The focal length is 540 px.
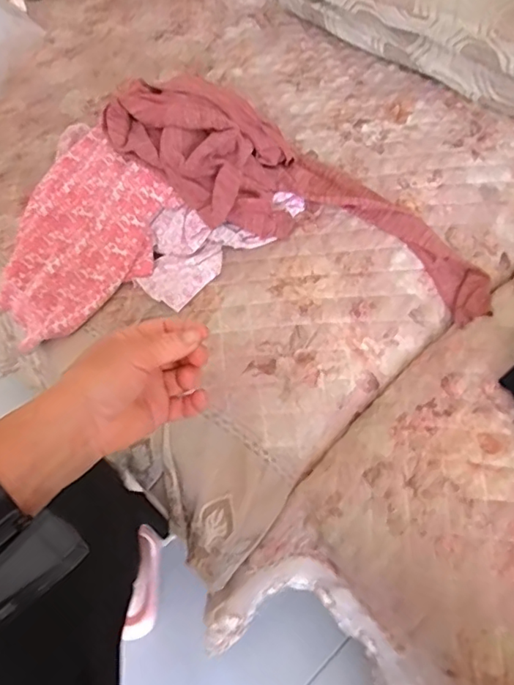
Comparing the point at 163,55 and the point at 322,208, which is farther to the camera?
the point at 163,55

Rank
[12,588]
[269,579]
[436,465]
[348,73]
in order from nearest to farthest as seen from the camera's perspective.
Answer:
[12,588], [436,465], [269,579], [348,73]

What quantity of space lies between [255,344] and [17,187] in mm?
443

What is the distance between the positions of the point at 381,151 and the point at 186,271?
1.172 feet

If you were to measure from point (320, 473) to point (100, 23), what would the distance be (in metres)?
0.989

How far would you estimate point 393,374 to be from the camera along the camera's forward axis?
0.604 m

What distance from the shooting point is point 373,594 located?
0.531 metres

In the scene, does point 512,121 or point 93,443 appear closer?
point 93,443

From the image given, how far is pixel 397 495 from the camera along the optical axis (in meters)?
0.504

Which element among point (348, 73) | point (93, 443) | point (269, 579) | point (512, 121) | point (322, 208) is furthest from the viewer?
point (348, 73)

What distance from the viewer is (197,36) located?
100.7 cm

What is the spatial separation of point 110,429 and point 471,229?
54.4 cm

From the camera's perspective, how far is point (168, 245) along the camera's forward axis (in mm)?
646

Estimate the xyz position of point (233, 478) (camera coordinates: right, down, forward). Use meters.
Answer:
(-0.024, 0.136, 0.537)

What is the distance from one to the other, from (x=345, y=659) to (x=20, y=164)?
868mm

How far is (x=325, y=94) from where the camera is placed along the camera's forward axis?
0.865m

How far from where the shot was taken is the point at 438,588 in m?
0.474

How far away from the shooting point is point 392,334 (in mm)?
617

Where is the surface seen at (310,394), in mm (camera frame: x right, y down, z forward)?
(57, 55, 569)

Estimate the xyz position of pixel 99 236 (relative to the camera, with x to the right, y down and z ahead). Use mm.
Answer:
(-184, -125, 632)

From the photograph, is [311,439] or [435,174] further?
[435,174]

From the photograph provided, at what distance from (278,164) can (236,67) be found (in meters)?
0.318

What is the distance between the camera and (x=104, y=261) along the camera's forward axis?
62.5cm
